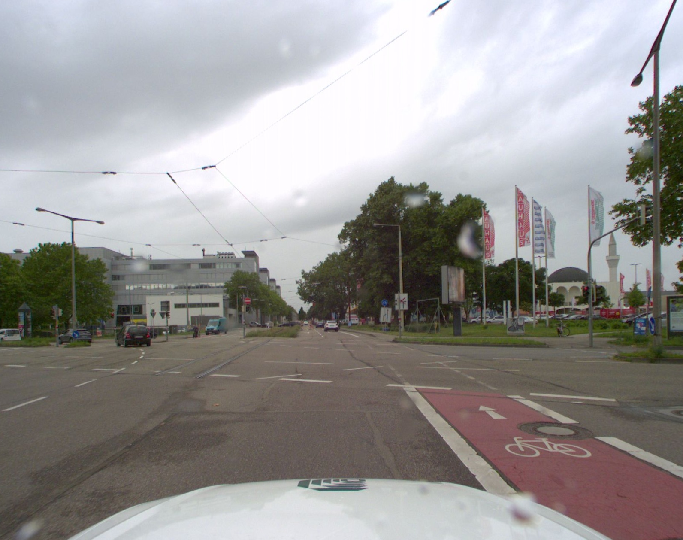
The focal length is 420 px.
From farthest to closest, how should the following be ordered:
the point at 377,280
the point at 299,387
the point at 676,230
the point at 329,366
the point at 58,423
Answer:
the point at 377,280, the point at 676,230, the point at 329,366, the point at 299,387, the point at 58,423

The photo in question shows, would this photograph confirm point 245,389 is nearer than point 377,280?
Yes

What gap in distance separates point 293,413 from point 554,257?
40948 millimetres

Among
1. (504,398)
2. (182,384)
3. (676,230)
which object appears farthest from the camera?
(676,230)

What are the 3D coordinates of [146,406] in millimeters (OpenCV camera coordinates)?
(-3755, 2573, 7586)

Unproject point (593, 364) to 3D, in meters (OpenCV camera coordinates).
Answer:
(7.69, 2.90, 12.82)

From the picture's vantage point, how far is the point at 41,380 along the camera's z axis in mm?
11721

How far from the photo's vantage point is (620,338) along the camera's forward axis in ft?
75.9

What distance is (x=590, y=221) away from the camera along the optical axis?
3588 centimetres

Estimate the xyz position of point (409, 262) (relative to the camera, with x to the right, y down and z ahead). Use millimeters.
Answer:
(9110, -845, 58102)

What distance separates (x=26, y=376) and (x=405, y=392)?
41.4 ft

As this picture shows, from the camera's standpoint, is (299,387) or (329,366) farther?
(329,366)

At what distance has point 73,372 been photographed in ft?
44.7

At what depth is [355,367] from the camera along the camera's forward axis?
1321 centimetres

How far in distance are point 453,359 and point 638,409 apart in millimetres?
8827

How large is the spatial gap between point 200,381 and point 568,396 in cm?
850

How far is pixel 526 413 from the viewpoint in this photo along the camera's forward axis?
6508mm

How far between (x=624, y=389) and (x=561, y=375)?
2.11 m

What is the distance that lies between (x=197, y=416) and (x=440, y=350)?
50.1 feet

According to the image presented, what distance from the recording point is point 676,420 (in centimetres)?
594

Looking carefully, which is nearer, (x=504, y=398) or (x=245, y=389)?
(x=504, y=398)

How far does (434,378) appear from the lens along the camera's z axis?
34.2 feet

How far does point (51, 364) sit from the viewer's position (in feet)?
57.0
